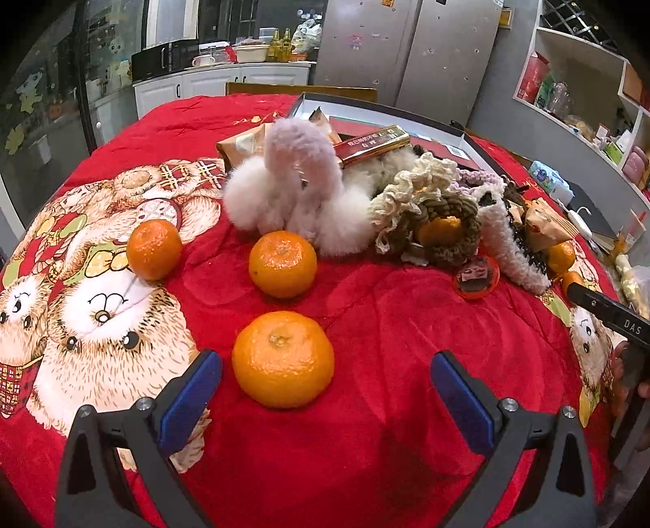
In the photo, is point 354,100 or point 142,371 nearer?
point 142,371

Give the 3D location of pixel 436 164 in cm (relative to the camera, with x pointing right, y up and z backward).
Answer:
(6.4, 6.5, -12.2)

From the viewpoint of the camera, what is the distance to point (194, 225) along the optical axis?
6.45 inches

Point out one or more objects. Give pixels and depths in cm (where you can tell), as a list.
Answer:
- red blanket [386,325]: 13.6 cm
- cream-and-brown crocheted ring [442,227]
- red-and-gold box [372,144]: 15.5 cm

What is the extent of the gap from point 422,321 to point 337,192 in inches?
3.65

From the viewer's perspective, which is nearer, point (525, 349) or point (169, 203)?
point (525, 349)

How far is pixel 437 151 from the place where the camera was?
13.00 inches

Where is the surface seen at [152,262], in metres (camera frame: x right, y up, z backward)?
(-0.102, 0.009, -0.121)

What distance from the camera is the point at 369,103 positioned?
1.149 feet

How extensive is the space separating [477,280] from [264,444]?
16.9 cm

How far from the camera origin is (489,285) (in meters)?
0.15

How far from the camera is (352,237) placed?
0.481 feet

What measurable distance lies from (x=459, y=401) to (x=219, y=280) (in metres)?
0.14

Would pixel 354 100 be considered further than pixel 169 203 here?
Yes

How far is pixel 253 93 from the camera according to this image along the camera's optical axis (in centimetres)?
58.2

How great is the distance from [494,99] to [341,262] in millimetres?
1501

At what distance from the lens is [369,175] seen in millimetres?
164

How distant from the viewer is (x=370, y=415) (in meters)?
0.10
